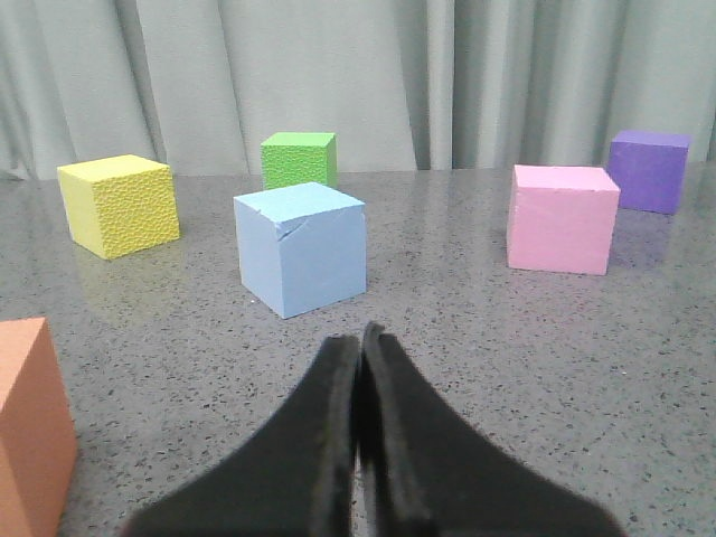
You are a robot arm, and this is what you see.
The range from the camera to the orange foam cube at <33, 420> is 17.7cm.
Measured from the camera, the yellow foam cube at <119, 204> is 40.0cm away.
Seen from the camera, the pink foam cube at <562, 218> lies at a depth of 36.1cm.
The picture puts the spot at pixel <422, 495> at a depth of 6.1cm.
